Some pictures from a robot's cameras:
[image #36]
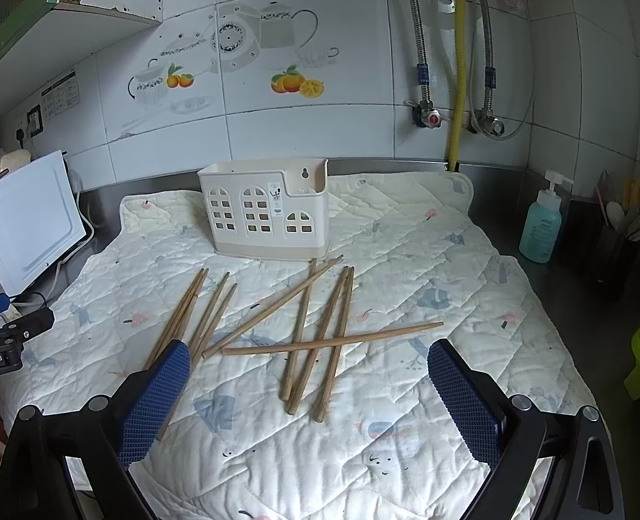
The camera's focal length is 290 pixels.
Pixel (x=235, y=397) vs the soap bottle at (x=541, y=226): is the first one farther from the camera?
Nope.
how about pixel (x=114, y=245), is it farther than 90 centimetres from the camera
Nope.
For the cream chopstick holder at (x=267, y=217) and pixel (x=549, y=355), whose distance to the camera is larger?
cream chopstick holder at (x=267, y=217)
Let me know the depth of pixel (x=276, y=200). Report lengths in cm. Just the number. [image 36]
40.4
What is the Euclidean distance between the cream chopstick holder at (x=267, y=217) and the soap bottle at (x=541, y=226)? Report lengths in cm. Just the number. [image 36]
45.8
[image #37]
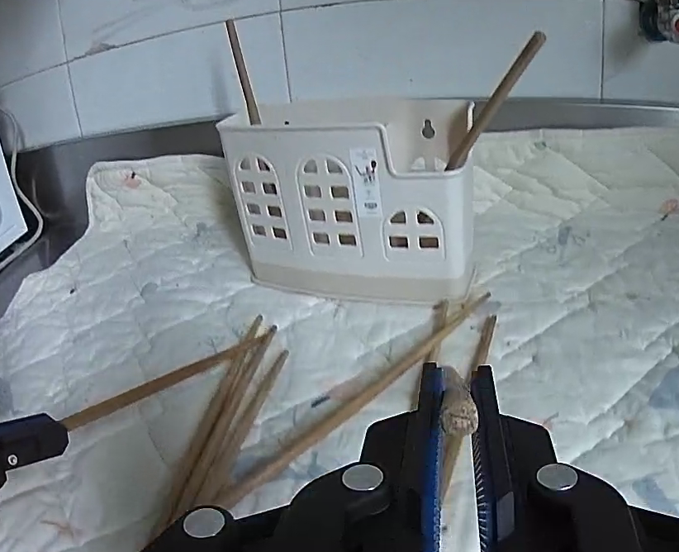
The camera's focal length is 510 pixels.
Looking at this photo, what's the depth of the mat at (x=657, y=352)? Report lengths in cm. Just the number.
28.9
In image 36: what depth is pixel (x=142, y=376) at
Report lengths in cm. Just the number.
7.5
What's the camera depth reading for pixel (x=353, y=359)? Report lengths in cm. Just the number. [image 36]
28.5
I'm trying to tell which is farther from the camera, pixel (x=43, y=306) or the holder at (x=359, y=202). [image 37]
pixel (x=43, y=306)
